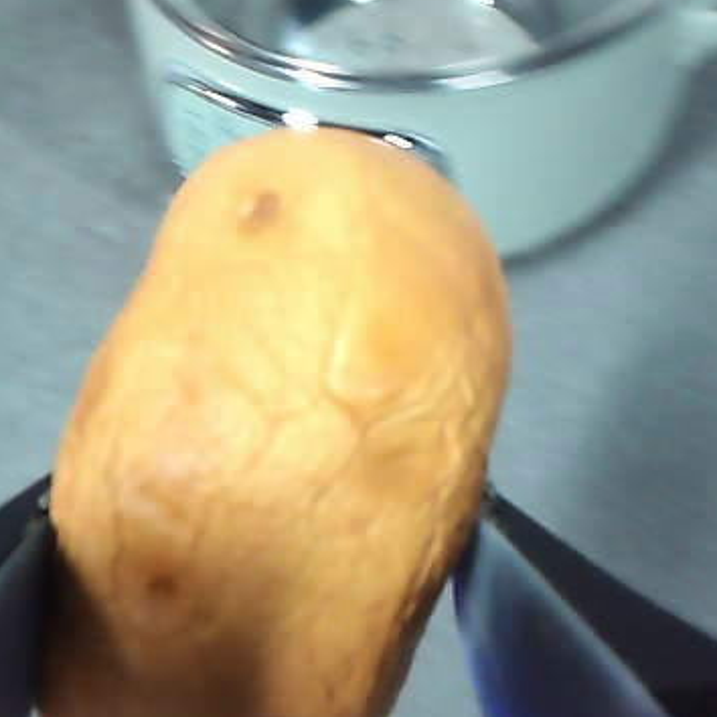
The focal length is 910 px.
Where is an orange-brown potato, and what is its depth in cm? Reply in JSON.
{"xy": [284, 448], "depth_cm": 9.5}
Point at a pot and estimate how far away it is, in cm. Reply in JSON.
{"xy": [558, 122], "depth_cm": 32.4}
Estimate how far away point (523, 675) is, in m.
0.102
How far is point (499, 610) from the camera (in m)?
0.108
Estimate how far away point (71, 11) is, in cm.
52.8
